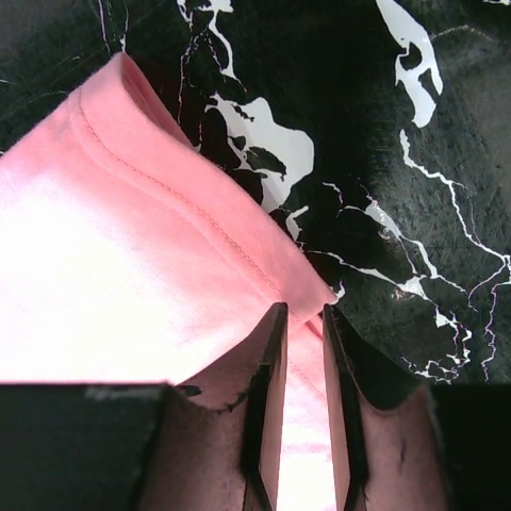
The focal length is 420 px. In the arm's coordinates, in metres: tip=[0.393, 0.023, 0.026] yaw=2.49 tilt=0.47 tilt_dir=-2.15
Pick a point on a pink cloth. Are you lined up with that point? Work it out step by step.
Pink cloth: at (120, 263)
Spot straight below the gripper: (304, 302)
Offset right in the image ~ -0.068 m
Offset up in the image ~ 0.015 m
Image right, in the arm's axes = (cos(yaw), sin(yaw)) = (cos(2.49), sin(2.49)) = (-0.795, 0.606)
Image up, in the arm's axes = (-sin(yaw), cos(yaw)) = (-0.606, -0.795)
Move = offset right * image right + offset up * image up = -0.068 * (-0.795, 0.606) + 0.015 * (-0.606, -0.795) = (0.045, -0.053) m
Goal = tip + move = (0.393, 0.023) + (0.045, -0.053) = (0.438, -0.030) m
Distance to move = sqrt(0.045**2 + (-0.053)**2) = 0.070 m
Lined up (within 0.02 m)? 0.070 >= 0.02, so no
